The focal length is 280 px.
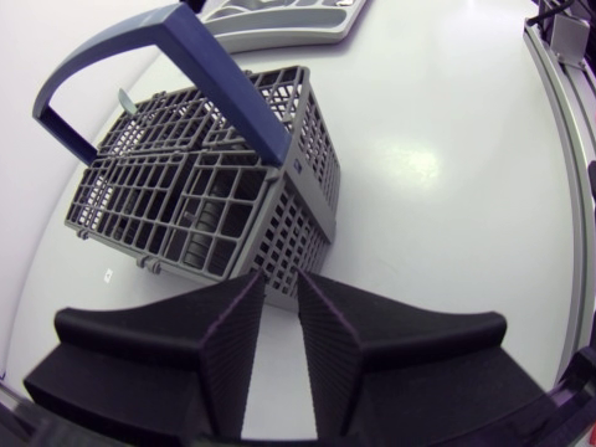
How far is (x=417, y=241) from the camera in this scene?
21.5 centimetres

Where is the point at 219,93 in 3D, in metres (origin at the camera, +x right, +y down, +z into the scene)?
(-0.030, -0.050, 0.098)

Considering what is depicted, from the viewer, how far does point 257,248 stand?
131 mm

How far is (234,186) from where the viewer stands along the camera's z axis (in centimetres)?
13.8

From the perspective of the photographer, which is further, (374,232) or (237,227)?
(374,232)

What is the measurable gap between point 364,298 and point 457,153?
0.745 ft

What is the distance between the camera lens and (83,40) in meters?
0.435

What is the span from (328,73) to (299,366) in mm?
343

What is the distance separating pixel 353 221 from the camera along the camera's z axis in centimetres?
24.2

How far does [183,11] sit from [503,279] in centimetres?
25.8

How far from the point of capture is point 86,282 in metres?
0.334

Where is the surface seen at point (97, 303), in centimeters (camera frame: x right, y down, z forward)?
(-27.4, 11.8, 30.7)

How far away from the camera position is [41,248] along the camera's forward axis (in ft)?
1.450

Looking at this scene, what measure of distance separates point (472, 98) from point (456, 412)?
1.056 feet

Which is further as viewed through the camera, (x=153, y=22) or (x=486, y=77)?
(x=486, y=77)

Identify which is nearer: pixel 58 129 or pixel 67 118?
pixel 58 129

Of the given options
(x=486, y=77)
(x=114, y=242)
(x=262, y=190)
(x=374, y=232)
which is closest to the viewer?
(x=262, y=190)

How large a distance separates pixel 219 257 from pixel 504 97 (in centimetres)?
33.4

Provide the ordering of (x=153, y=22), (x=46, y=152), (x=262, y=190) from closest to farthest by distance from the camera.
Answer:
(x=153, y=22) < (x=262, y=190) < (x=46, y=152)

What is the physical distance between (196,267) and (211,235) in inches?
0.72

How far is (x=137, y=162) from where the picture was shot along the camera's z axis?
18.4 cm

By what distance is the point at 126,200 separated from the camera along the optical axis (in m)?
0.169

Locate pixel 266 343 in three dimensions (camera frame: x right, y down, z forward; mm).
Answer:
(-25, 101, 221)
